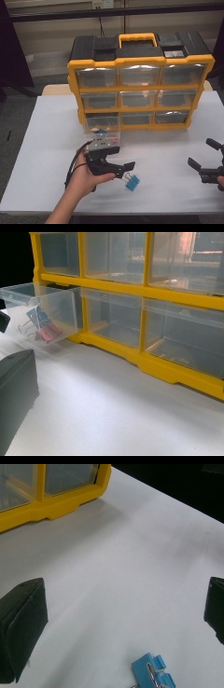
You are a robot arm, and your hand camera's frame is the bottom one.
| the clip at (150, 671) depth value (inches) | 5.7 |
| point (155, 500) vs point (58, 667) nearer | point (58, 667) |
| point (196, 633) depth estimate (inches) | 8.2 |
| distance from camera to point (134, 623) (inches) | 7.6 |
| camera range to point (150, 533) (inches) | 12.5 |
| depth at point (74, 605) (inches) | 7.3 |
